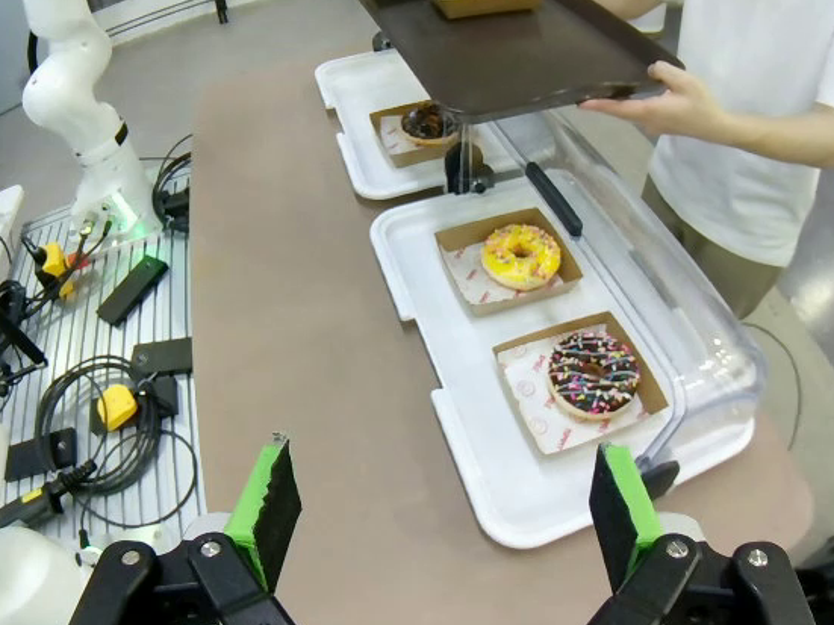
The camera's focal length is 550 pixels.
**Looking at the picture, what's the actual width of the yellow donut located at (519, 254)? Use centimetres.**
That'd be about 9.2 cm.

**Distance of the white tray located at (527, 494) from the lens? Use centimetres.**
Roughly 48.7 cm from the viewpoint.

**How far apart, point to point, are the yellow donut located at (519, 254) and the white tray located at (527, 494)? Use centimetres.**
Roughly 29.1 cm.

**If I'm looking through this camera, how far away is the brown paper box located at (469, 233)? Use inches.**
27.0 in from the camera.

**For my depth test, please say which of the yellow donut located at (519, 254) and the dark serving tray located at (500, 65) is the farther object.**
I think the yellow donut.

